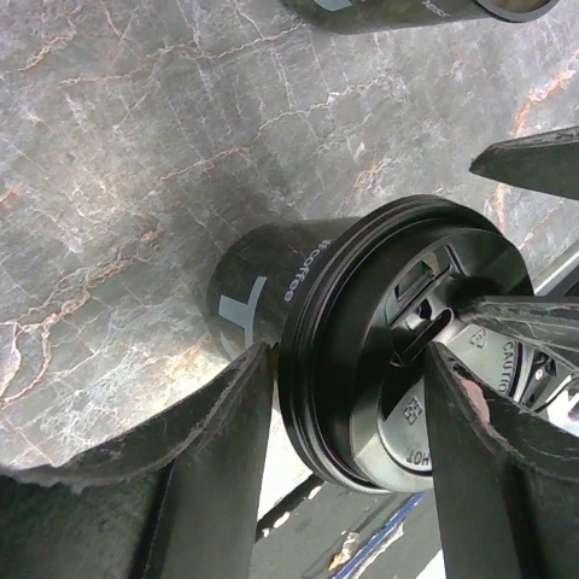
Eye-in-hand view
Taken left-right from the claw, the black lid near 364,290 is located 0.5 cm to the right.
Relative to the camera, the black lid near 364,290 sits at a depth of 12.8 cm.
